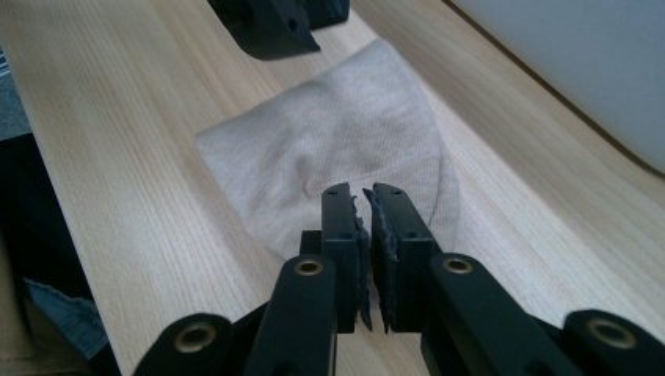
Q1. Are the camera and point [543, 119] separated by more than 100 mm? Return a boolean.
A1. True

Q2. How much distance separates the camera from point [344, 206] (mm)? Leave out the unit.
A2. 77

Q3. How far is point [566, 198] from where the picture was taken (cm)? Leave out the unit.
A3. 14.5

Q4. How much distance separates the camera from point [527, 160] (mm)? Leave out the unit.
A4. 152

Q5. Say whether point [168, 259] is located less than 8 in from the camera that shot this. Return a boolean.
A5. True

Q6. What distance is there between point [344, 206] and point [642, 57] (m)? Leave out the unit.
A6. 0.127

